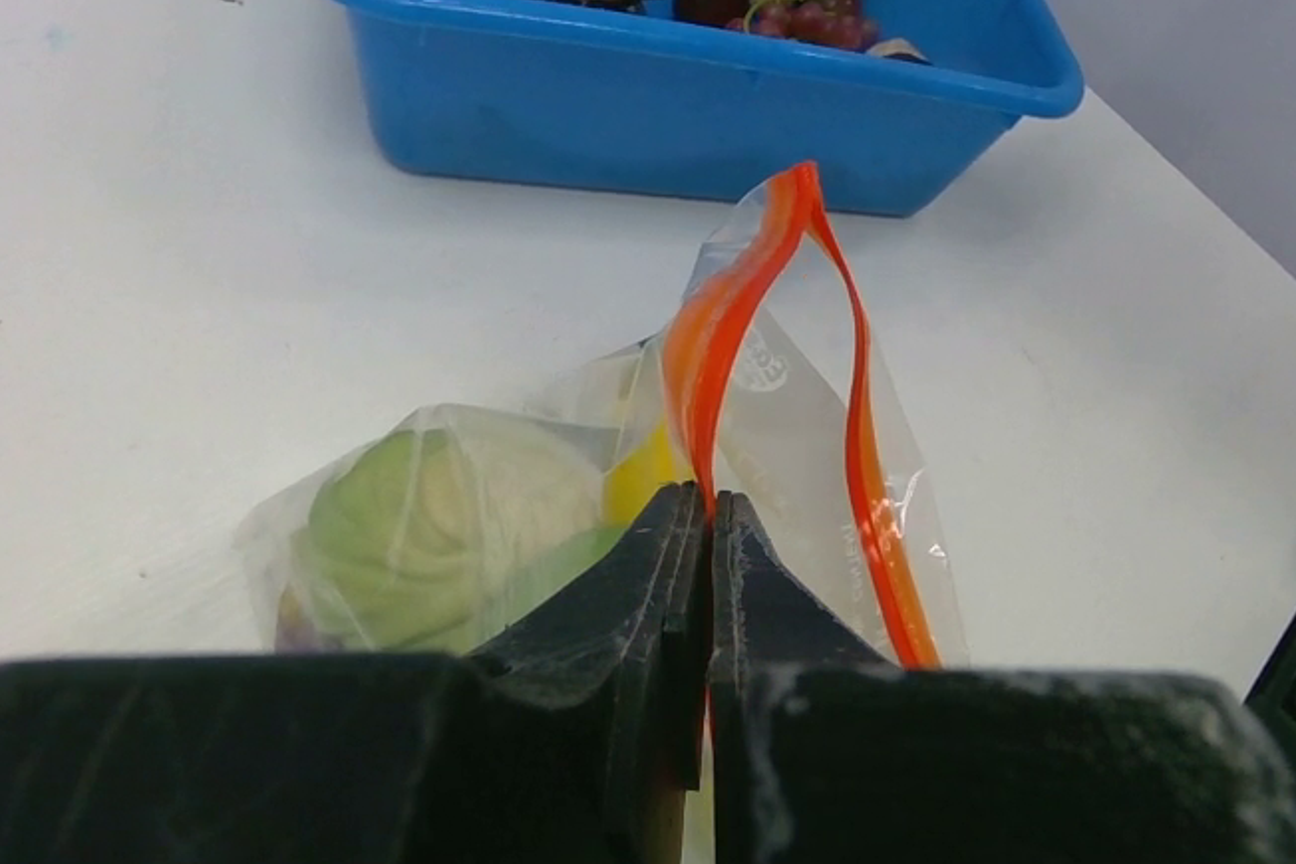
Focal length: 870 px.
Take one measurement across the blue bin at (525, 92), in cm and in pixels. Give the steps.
Actual size ≈ 36.2 cm
Opposite edges: (360, 70), (1078, 70)
Apparent size = 1078 − 360 = 718 px
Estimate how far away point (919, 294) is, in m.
0.520
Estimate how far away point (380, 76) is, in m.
0.378
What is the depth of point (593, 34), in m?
0.356
